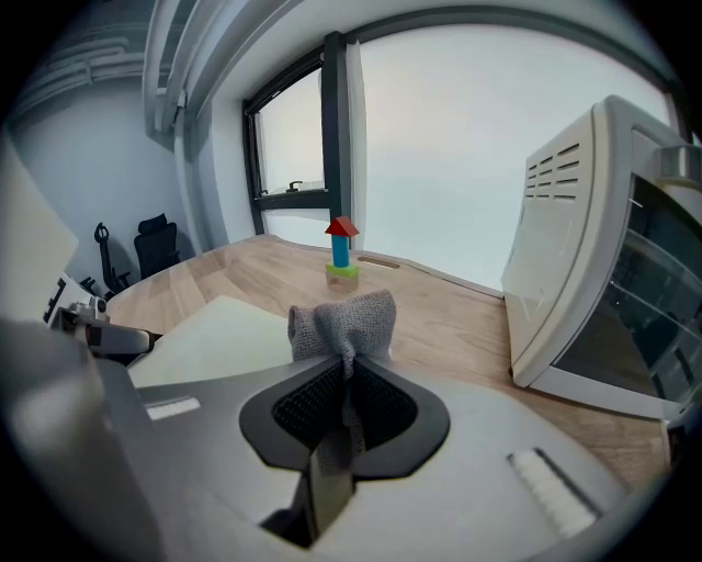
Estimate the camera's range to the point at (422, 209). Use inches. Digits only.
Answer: 25
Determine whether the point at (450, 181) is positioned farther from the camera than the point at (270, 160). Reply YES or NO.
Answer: NO
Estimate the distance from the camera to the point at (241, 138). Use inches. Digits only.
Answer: 37
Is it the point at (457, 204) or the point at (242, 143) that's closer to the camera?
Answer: point at (457, 204)
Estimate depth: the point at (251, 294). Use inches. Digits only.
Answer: 12
